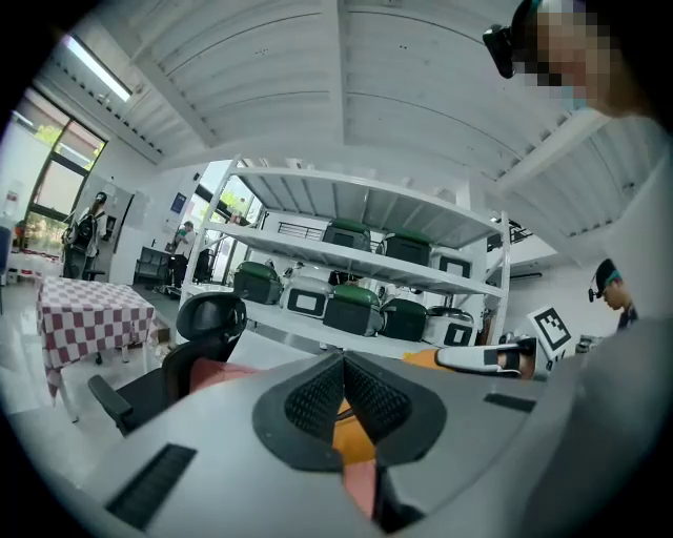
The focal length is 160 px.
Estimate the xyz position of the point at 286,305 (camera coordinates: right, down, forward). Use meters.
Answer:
(-0.331, 0.227, 0.972)

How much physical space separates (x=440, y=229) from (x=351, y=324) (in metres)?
0.960

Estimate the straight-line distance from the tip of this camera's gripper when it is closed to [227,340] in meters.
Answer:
0.561

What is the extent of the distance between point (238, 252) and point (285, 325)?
5.704 m

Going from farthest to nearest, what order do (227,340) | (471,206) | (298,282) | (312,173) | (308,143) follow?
1. (308,143)
2. (471,206)
3. (298,282)
4. (312,173)
5. (227,340)

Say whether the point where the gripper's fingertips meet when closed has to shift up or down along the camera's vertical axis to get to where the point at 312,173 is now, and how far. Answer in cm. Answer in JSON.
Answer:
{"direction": "up", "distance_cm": 61.7}

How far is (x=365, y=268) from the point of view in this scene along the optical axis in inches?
44.17

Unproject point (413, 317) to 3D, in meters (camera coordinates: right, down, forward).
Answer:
(0.462, 0.296, 0.900)

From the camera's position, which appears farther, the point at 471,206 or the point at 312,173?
the point at 471,206

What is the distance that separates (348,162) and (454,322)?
1688mm

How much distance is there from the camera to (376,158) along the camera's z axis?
1.425m

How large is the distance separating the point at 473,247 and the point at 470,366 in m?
1.498

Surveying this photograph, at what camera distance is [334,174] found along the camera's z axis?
0.830m

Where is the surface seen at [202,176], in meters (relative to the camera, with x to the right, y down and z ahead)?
(-3.585, -2.484, 3.054)

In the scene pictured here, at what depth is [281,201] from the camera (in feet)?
4.206

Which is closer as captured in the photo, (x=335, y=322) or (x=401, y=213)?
(x=335, y=322)

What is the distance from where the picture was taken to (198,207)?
3440mm

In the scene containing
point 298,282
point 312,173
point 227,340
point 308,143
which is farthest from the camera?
point 308,143

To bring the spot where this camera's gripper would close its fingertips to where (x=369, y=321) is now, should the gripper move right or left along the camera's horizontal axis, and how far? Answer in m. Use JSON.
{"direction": "right", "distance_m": 0.158}

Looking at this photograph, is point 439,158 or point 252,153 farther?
point 252,153

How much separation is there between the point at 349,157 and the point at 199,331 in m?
1.828

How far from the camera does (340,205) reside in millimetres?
1158

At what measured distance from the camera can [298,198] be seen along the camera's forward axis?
3.846 feet

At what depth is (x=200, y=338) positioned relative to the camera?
375 mm

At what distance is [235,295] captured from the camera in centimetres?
48.6

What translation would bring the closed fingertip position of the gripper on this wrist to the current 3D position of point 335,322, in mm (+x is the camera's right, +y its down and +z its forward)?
(-21, 237, 746)

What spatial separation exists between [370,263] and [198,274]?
4.479 meters
